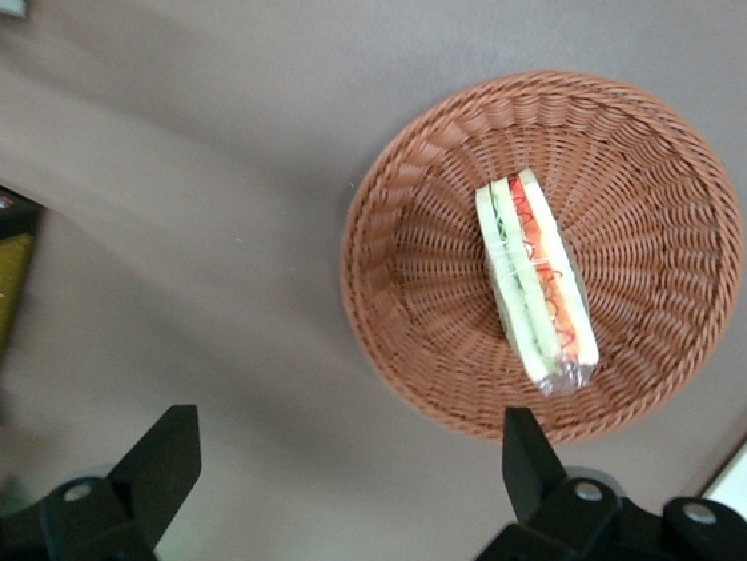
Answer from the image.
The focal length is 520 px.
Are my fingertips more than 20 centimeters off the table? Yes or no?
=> Yes
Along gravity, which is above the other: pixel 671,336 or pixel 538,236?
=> Pixel 538,236
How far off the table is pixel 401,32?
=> 0.0 centimeters
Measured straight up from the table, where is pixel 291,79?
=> 0.0 centimeters
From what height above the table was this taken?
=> 42.7 centimeters
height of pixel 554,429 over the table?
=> 4.6 centimeters
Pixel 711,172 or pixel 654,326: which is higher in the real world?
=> Pixel 711,172
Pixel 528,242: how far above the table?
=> 7.2 centimeters
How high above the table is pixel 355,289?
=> 5.2 centimeters
